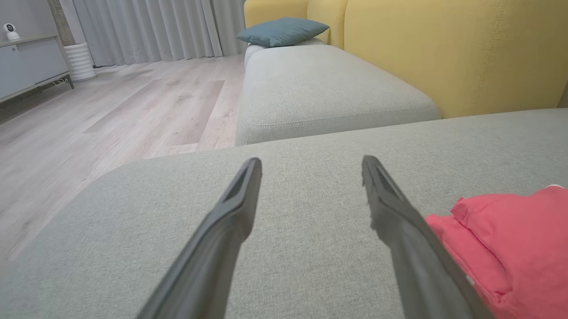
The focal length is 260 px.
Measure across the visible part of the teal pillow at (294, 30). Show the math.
Physical size ≈ 65.6 cm
Opposite edges: (236, 36), (328, 28)
Size in the image = √((328 − 236)² + (36 − 28)²) = 92 px
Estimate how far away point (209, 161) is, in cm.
41.7
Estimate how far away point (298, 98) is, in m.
0.70
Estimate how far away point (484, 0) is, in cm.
57.9
